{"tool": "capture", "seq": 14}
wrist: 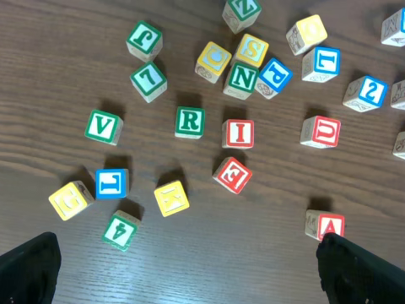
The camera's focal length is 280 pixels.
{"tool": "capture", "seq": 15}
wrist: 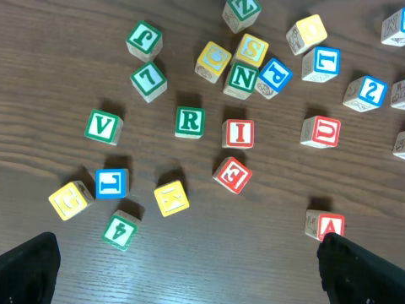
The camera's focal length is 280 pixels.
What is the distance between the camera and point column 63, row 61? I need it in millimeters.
About 313 mm from the camera.
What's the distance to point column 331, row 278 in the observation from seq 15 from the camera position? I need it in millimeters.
Its depth is about 90 mm.
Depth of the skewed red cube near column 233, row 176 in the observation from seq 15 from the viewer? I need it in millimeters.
The skewed red cube near column 233, row 176 in the observation from seq 15 sits about 299 mm away.
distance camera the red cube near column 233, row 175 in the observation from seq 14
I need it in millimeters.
About 299 mm.
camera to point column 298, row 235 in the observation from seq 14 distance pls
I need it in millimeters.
Estimated at 335 mm.
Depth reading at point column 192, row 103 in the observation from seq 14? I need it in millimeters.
328 mm, roughly.
